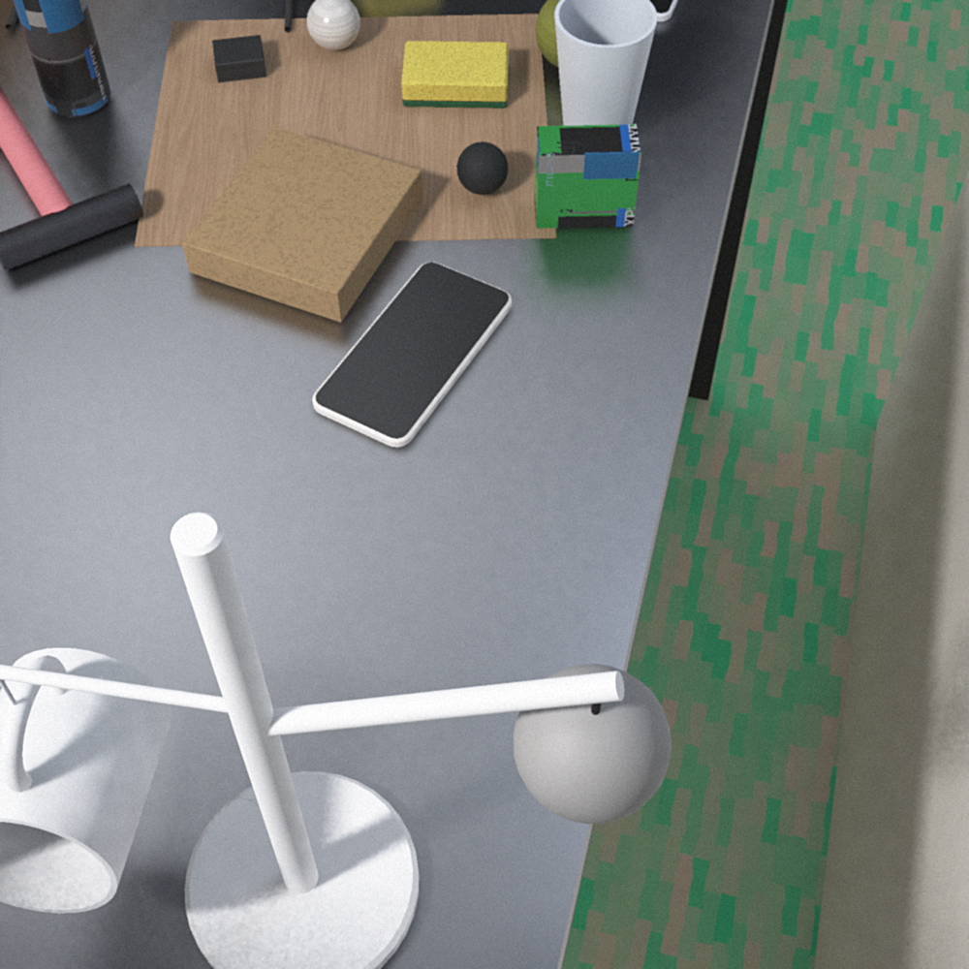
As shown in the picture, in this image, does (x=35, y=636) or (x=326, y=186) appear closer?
(x=35, y=636)

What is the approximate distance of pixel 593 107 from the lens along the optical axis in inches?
42.54

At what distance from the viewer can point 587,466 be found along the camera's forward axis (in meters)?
0.940

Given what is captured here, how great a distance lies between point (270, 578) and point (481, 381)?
20.9 cm

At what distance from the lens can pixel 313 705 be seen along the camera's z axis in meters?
0.598

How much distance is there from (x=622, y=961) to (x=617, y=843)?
0.144 meters

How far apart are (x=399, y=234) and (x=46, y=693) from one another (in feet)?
1.683

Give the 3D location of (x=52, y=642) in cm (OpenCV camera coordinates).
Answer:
(-26.4, 9.7, 86.2)

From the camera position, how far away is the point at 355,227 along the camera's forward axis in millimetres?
1028

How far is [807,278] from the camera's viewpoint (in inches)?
90.20

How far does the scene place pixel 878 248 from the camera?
233.1cm

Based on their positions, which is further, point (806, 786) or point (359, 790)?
point (806, 786)

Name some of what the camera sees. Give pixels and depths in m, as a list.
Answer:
- ball (482, 168): 1.061 m
- block (238, 58): 1.161 m

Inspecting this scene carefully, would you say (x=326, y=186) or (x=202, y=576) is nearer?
(x=202, y=576)

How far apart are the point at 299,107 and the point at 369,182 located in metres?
0.144

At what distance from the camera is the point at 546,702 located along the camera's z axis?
0.556m

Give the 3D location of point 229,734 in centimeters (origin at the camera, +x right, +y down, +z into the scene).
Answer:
(-15.0, 14.6, 82.6)

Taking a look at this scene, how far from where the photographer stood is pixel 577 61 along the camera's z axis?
41.29 inches
